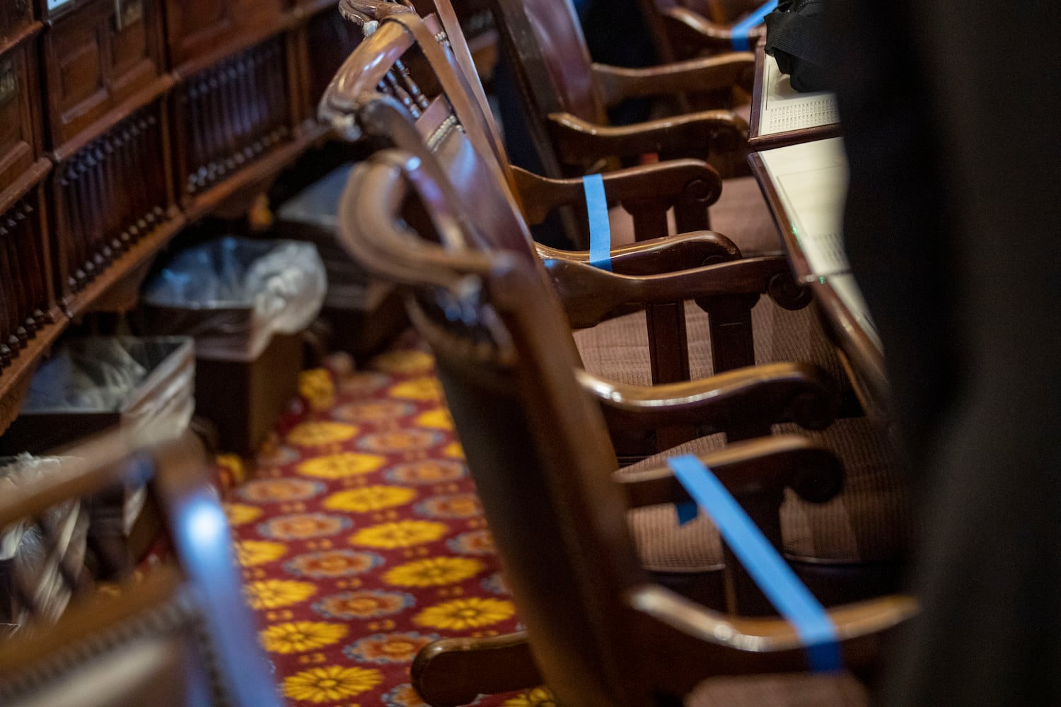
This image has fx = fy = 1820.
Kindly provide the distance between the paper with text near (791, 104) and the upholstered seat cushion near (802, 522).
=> Approximately 1.15 metres
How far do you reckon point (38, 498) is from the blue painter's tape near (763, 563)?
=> Approximately 0.92 metres
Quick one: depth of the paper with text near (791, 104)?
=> Approximately 3.72 metres
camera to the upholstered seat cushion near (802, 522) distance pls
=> Approximately 2.88 metres
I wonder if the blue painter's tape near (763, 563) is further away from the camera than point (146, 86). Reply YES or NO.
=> NO
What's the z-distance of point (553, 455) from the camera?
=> Approximately 2.29 metres
